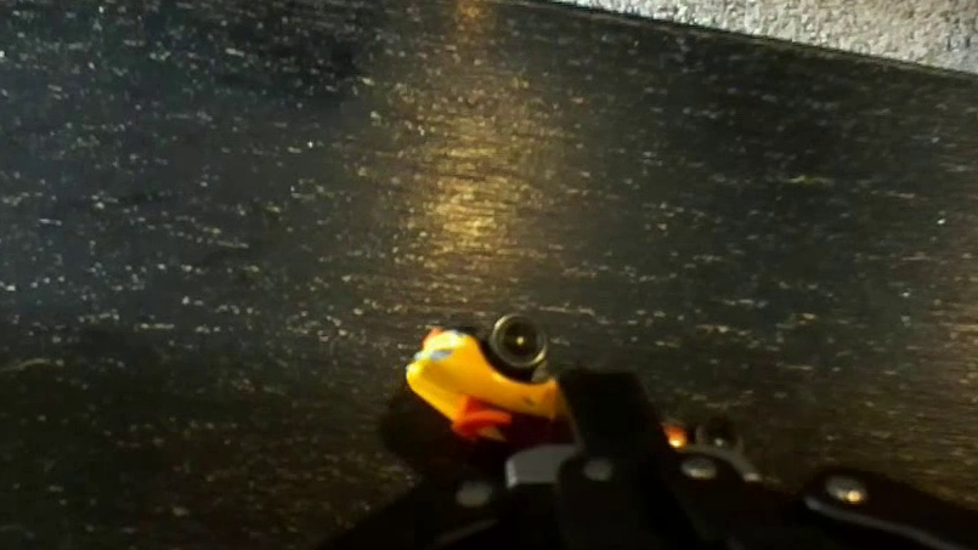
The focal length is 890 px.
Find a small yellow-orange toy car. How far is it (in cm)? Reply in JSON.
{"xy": [479, 378], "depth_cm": 19.2}
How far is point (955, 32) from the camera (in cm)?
79.6
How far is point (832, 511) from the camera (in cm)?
11.7
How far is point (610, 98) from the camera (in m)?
0.228
